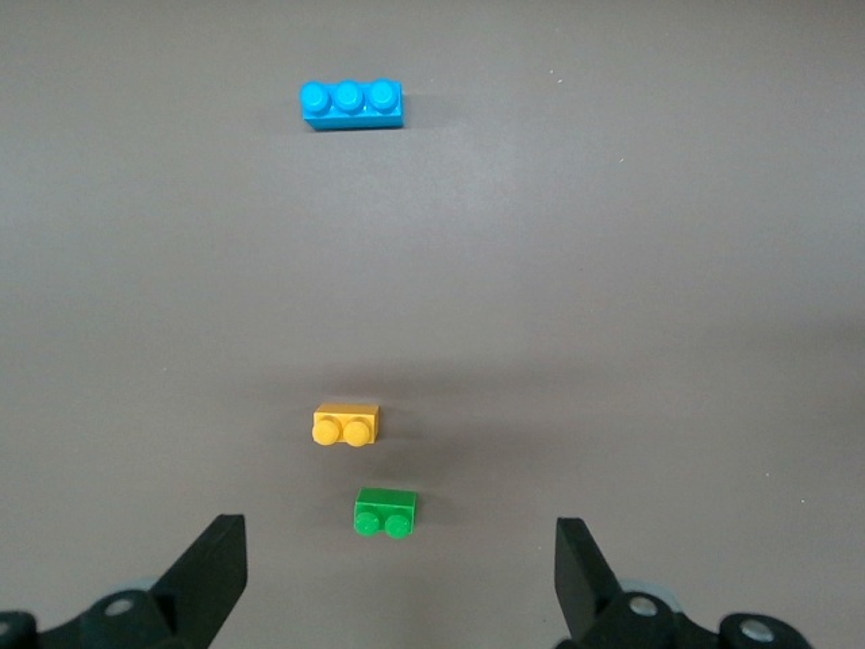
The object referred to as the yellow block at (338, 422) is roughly six centimetres long.
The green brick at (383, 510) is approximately six centimetres in width.
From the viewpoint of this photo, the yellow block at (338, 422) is fifty-three centimetres away.
